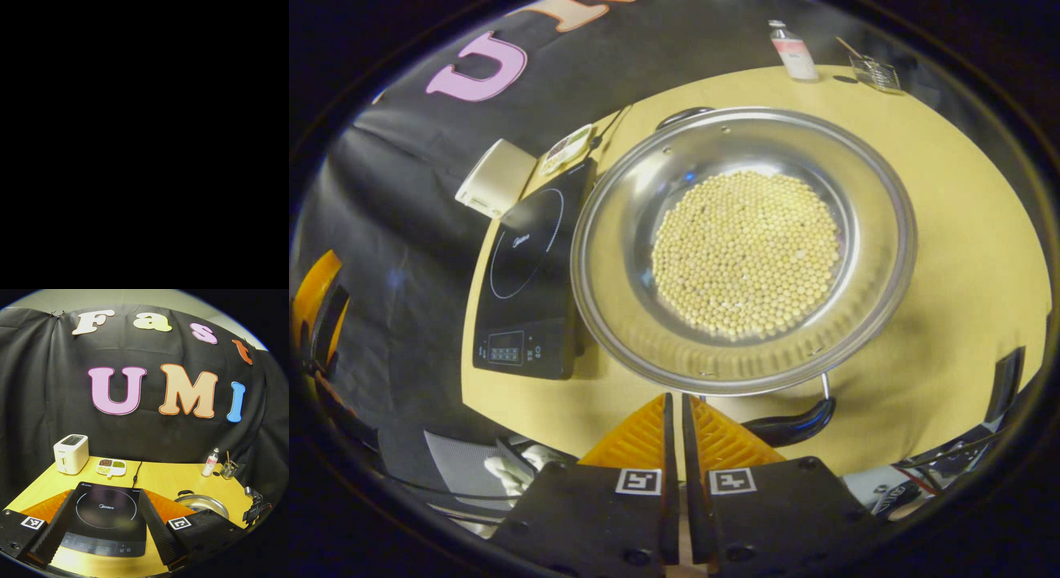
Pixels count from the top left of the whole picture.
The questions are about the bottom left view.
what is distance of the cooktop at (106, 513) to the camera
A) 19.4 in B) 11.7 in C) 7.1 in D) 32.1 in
B) 11.7 in
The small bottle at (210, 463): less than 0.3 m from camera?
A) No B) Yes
A) No
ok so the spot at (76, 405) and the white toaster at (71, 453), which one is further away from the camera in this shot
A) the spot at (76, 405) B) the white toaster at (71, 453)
A) the spot at (76, 405)
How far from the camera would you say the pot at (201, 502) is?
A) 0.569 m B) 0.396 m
B) 0.396 m
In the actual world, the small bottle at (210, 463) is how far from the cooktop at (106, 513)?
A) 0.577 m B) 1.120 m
A) 0.577 m
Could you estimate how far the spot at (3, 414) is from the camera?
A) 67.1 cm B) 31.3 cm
B) 31.3 cm
